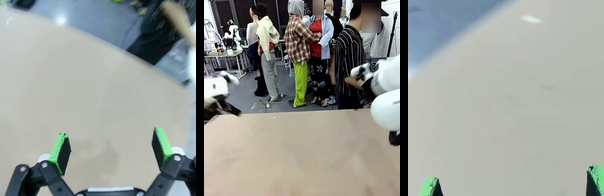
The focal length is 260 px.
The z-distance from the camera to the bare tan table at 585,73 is 43.7 centimetres.
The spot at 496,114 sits 46.8 centimetres from the camera.
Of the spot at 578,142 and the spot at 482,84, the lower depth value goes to the spot at 578,142.
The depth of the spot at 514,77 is 48.3 centimetres.
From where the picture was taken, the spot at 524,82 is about 47.1 centimetres away.
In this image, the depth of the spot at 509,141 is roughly 43.9 centimetres.
